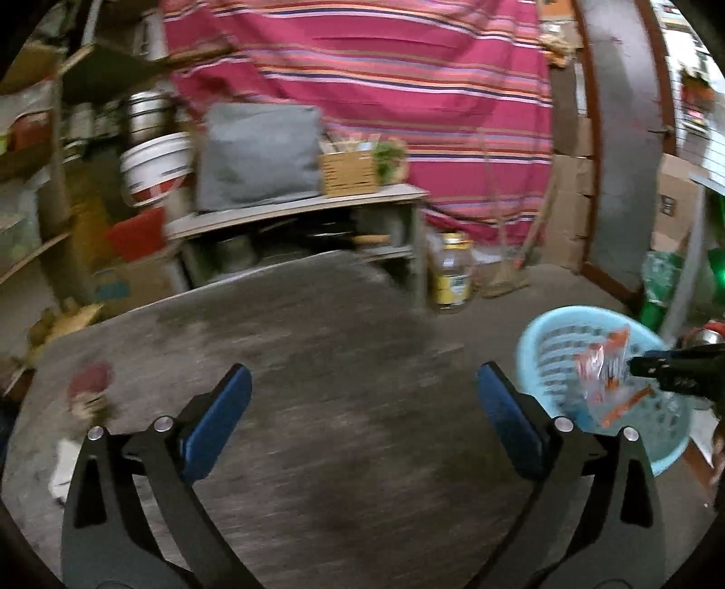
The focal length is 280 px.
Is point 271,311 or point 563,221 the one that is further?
point 563,221

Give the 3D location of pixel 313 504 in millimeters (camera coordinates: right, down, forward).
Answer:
(-33, 149, 150)

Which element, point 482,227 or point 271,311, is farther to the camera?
point 482,227

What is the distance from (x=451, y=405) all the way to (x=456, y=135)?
1.25m

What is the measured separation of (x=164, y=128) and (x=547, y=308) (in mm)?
1800

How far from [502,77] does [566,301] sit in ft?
3.86

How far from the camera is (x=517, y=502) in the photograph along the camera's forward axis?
12.7cm

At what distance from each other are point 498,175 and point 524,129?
1.058 ft

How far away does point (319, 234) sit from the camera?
0.82 m

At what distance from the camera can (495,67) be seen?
3.046ft

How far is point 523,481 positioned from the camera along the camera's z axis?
0.14 meters

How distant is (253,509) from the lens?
143 mm

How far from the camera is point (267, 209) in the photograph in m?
0.77

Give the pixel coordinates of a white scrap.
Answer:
(63, 466)

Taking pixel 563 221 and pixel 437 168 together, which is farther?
pixel 563 221

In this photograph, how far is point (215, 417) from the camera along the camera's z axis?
7.5 centimetres

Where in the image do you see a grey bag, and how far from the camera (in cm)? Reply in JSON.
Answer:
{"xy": [258, 154], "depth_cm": 73.3}

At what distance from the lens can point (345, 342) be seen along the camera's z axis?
0.30 m

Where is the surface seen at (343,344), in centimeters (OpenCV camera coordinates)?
(-2.0, 5.9, 30.1)

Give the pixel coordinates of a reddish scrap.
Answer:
(88, 385)

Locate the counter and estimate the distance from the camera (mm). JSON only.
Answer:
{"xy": [317, 362], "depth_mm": 279}

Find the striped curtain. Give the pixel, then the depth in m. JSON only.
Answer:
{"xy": [385, 68], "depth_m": 0.892}
